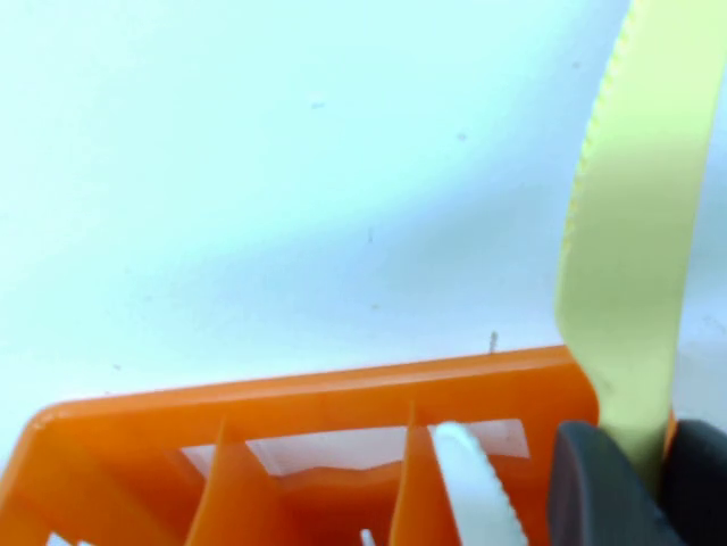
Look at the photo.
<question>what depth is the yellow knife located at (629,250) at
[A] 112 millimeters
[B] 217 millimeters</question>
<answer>[A] 112 millimeters</answer>
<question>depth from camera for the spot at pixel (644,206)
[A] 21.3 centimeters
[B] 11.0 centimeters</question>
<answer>[B] 11.0 centimeters</answer>
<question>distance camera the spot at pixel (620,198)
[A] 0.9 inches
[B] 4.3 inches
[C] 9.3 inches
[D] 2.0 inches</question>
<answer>[B] 4.3 inches</answer>
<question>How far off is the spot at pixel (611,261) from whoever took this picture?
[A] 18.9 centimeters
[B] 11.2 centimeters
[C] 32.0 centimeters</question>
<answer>[B] 11.2 centimeters</answer>
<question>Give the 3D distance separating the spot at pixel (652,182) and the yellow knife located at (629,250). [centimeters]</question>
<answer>1.1 centimeters.</answer>
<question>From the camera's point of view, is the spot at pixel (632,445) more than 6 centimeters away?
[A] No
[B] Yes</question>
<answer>[B] Yes</answer>
